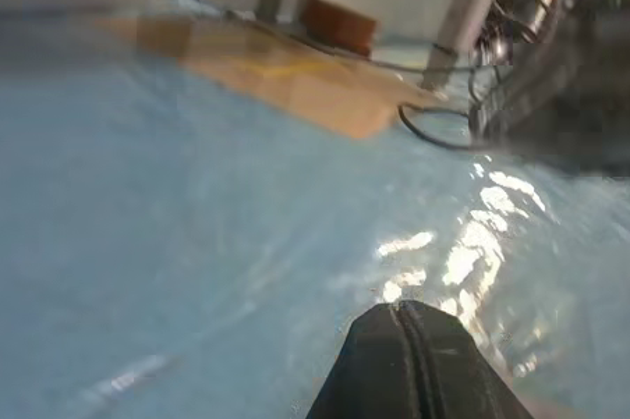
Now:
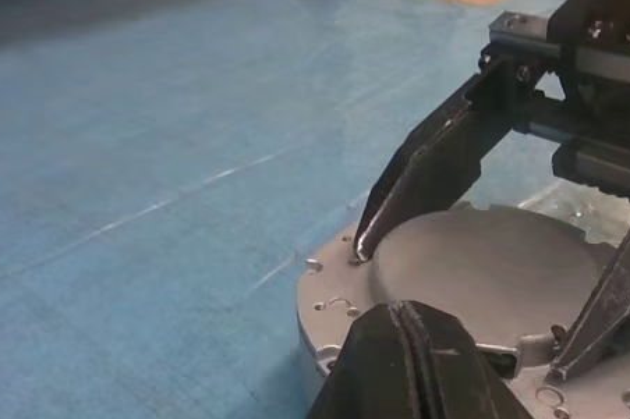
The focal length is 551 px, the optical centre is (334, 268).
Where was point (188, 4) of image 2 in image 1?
[24, 77]
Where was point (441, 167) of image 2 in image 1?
out of view
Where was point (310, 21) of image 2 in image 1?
[183, 129]
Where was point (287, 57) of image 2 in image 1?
[172, 178]
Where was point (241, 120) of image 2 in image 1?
[143, 271]
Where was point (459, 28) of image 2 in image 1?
[340, 163]
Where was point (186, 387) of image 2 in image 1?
out of view
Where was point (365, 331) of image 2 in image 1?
on the gripper
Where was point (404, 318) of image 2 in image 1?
on the gripper
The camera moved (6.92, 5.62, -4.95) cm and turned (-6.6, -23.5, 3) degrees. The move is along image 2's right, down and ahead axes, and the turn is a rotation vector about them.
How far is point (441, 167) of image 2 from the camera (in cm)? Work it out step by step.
Same point in image 1: out of view, so can't triangulate
Depth by eye ≈ 15.3 cm
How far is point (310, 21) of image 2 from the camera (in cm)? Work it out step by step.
Same point in image 1: (183, 129)
Lens distortion: small
Corrected for the turn = (183, 129) rotated by (6.6, 23.5, -3) degrees = (403, 66)
Shift in x = 403 - 310 = 93 px
Pixels from centre = 403 - 334 = 69 px
Depth = (focal length * move right - pixels from centre * move ahead) / shift = (551 * 6.92 - 69 * (-4.95)) / 93 = (3812.92 - (-341.55)) / 93 = 4154.47 / 93 = 44.7 cm
